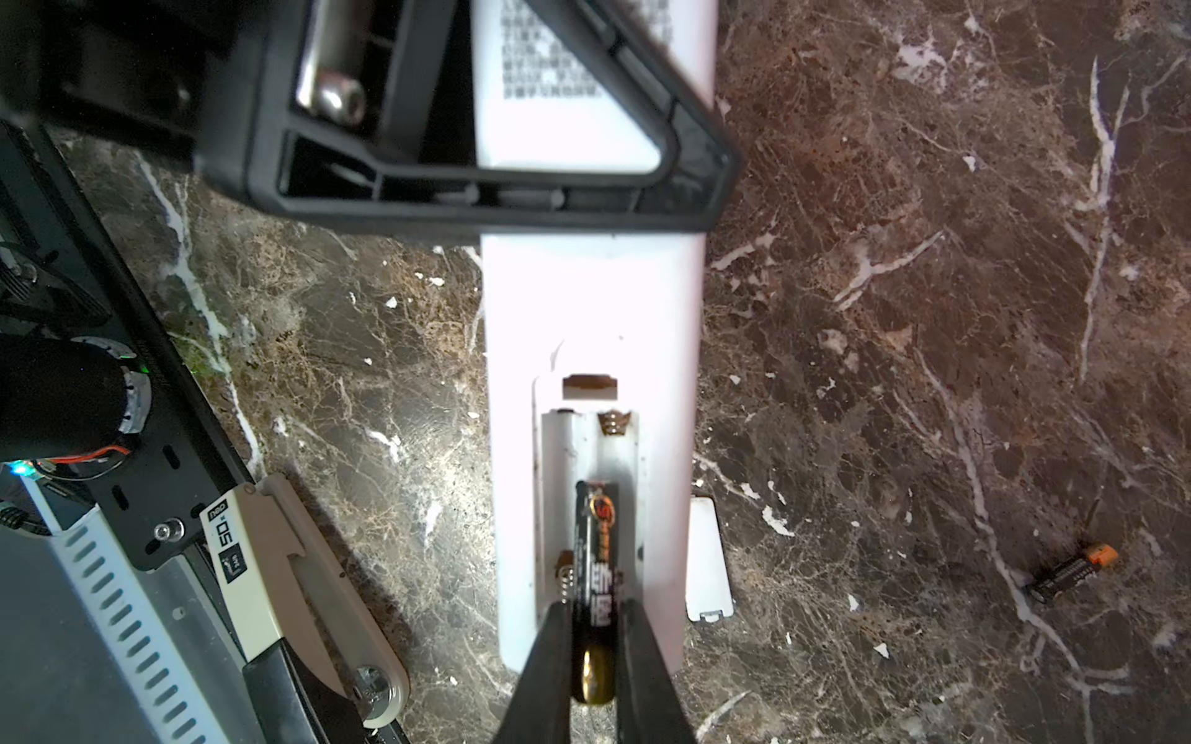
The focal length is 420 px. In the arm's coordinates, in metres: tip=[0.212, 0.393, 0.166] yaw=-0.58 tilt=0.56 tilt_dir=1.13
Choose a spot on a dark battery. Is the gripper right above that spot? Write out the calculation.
Dark battery: at (593, 646)
Going straight down, the gripper lands at: (586, 624)
Gap right in the picture ~ 0.002 m
Gap up in the picture ~ 0.000 m
Picture right, in the arm's axes = (cos(yaw), sin(yaw)) = (cos(-0.58), sin(-0.58)) = (0.836, -0.548)
Picture up, in the arm's axes = (-sin(yaw), cos(yaw)) = (0.548, 0.836)
Move = gap right * picture right + gap up * picture up = 0.002 * (0.836, -0.548) + 0.000 * (0.548, 0.836) = (0.002, -0.001) m
Goal = tip + move = (0.212, 0.393) + (0.002, -0.001) = (0.214, 0.392) m
Length of the move = sqrt(0.002**2 + (-0.001)**2) = 0.002 m
Lined up (within 0.02 m)? 0.002 < 0.02, so yes
